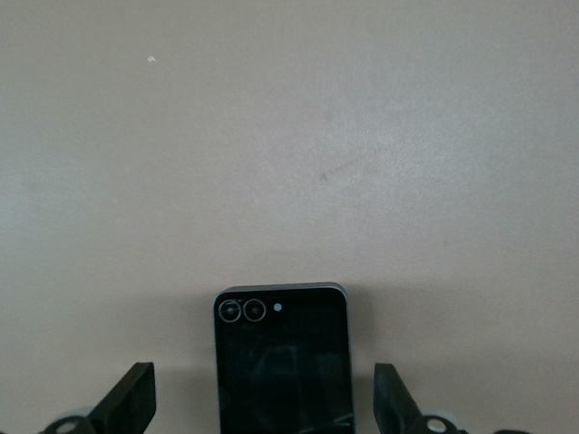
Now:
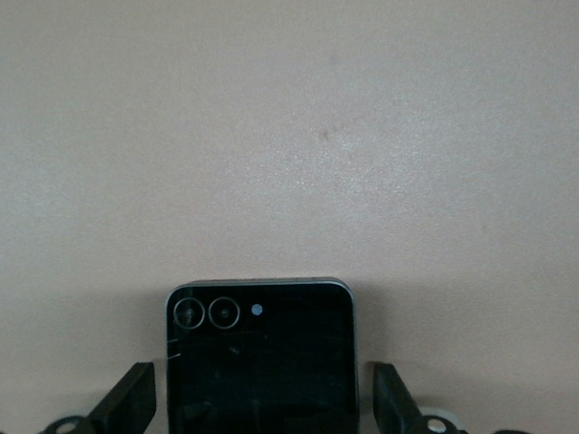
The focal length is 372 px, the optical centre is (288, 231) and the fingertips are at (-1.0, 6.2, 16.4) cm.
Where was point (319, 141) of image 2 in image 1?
[319, 181]
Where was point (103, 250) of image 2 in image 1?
[164, 266]
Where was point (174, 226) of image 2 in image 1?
[215, 246]
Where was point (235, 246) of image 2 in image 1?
[260, 260]
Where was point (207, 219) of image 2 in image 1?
[238, 241]
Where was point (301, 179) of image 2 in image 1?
[307, 210]
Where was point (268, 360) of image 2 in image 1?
[287, 343]
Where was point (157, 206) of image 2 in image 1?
[201, 232]
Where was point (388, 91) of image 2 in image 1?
[370, 141]
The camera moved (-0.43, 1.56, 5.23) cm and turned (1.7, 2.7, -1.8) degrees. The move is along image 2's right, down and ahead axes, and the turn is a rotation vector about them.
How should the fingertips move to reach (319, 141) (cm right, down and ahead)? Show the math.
Same point in image 1: (319, 181)
Lens distortion: small
Without the rotation = (319, 181) rotated by (-1.7, -2.7, 1.8) degrees = (303, 193)
Disparity in y = 193 − 141 = 52 px
Pixels from centre = 193 − 231 = -38 px
Depth = (focal length × move down − pixels from centre × move ahead) / disparity = (372 × 1.56 − (-38) × 5.23) / 52 = (580.32 − (-198.74)) / 52 = 779.06 / 52 = 15.0 cm
Right of the camera = (x − centre x) × depth / focal length = (319 − 288) × 15.0 / 372 = 1.2 cm
Down from the camera = (y − centre y) × depth / focal length = (141 − 231) × 15.0 / 372 = -3.6 cm
From the fingertips = (right, down, depth) − fingertips = (1.2, -3.6, 15.0) − (-1.0, 6.2, 16.4) = (2.2, -9.8, -1.4) cm
If I closed now, would that point be between the fingertips? no
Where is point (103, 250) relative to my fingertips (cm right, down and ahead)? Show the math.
Same point in image 1: (164, 266)
Lens distortion: small
Without the rotation = (164, 266) rotated by (-1.7, -2.7, 1.8) degrees = (143, 274)
Disparity in x = 143 − 103 = 40 px
Pixels from centre = 143 − 288 = -145 px
Depth = (focal length × move right − pixels from centre × move ahead) / disparity = (372 × (-0.43) − (-145) × 5.23) / 40 = (-159.96 − (-758.35)) / 40 = 598.39 / 40 = 15.0 cm
Right of the camera = (x − centre x) × depth / focal length = (103 − 288) × 15.0 / 372 = -7.5 cm
Down from the camera = (y − centre y) × depth / focal length = (250 − 231) × 15.0 / 372 = 0.8 cm
From the fingertips = (right, down, depth) − fingertips = (-7.5, 0.8, 15.0) − (-1.0, 6.2, 16.4) = (-6.5, -5.4, -1.4) cm
If I closed now, would that point be between the fingertips? no
